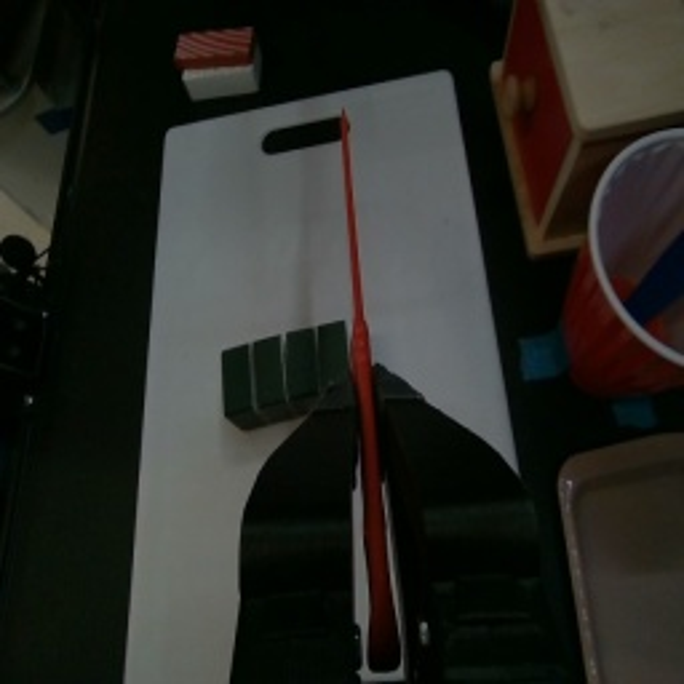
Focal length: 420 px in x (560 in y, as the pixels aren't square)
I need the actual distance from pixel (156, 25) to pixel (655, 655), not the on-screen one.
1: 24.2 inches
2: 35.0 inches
1
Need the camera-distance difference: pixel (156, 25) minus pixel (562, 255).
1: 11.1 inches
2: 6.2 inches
2
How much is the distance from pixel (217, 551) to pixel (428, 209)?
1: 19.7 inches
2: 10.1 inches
2
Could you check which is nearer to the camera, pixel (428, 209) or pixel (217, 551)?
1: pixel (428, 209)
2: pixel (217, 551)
2
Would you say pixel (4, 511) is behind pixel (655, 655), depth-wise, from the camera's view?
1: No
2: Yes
2
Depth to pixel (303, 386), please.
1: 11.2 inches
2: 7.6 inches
1
